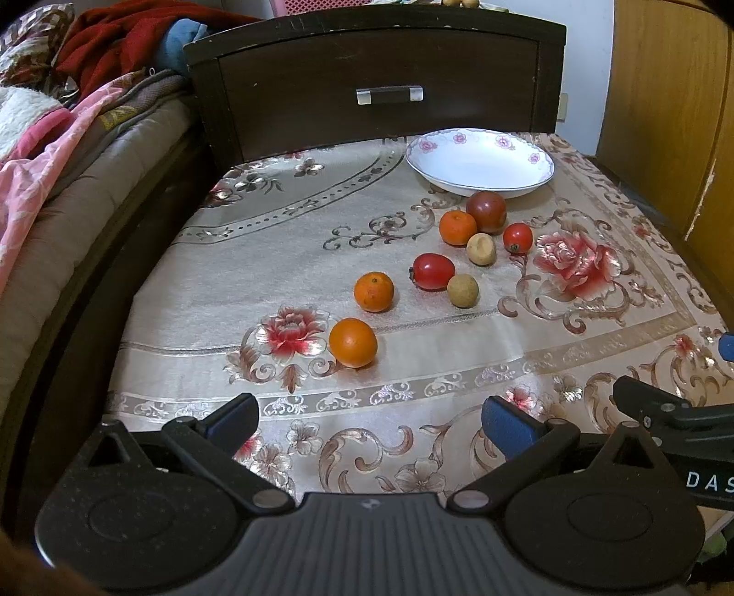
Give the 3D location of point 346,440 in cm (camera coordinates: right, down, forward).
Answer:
(-1.4, 7.7, 20.5)

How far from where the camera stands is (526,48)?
13.34 inches

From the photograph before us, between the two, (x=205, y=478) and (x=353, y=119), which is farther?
(x=353, y=119)

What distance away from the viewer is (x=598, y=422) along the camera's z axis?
0.618 ft

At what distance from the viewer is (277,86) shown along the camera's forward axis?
0.380m

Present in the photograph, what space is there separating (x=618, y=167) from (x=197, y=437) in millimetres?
1148

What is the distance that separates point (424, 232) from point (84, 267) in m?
0.324

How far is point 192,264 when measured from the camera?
12.53 inches

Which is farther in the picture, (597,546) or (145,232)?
(145,232)

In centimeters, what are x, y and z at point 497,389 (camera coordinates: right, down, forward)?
(8.7, 4.8, 21.8)

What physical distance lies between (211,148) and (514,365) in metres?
0.513

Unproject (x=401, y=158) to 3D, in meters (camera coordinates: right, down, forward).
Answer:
(0.044, -0.221, 0.436)

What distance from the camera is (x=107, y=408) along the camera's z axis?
0.667ft

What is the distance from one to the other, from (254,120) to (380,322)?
0.368 metres

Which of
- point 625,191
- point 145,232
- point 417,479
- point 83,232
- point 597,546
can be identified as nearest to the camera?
point 597,546

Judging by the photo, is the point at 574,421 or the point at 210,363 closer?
the point at 574,421

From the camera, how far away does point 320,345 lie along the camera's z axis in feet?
0.828

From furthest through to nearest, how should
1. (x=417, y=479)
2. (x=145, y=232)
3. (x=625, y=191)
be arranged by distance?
(x=625, y=191) > (x=145, y=232) > (x=417, y=479)

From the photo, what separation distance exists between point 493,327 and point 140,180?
0.395 meters

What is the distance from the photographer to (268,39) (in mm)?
323

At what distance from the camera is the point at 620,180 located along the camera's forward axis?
0.756 metres

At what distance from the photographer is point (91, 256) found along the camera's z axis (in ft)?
0.736

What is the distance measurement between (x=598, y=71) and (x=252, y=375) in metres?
1.157
